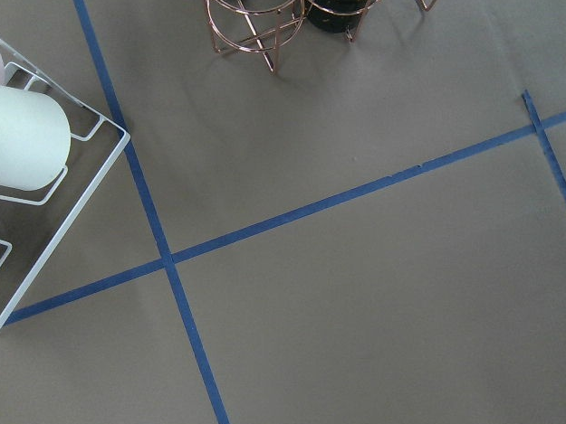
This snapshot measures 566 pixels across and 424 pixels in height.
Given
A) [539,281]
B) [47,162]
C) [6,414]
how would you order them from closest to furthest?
[47,162] → [6,414] → [539,281]

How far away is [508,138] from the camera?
436 mm

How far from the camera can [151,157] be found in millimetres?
415

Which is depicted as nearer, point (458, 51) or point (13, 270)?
point (13, 270)

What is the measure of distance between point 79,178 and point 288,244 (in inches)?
8.37

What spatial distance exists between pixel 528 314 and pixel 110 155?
440 mm

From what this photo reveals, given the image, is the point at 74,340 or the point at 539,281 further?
the point at 539,281

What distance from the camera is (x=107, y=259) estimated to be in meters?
0.40

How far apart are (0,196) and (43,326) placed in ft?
0.41

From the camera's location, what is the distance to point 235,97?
0.43 metres

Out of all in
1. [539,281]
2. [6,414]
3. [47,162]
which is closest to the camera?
[47,162]

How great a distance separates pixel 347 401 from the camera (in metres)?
0.40

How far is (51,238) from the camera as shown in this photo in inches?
15.81

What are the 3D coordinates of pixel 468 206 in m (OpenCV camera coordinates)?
(0.188, -0.006, 0.427)

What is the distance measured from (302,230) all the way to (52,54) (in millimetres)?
305

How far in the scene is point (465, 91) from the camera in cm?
43.9

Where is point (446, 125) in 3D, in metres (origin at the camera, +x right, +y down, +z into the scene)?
(0.169, -0.090, 0.434)

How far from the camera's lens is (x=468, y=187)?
1.406 ft

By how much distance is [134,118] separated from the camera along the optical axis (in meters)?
0.42

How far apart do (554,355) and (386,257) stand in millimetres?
195

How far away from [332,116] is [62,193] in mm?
275

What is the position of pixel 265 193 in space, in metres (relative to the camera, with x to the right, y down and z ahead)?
(-0.017, -0.018, 0.417)

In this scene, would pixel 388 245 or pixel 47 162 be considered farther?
pixel 388 245
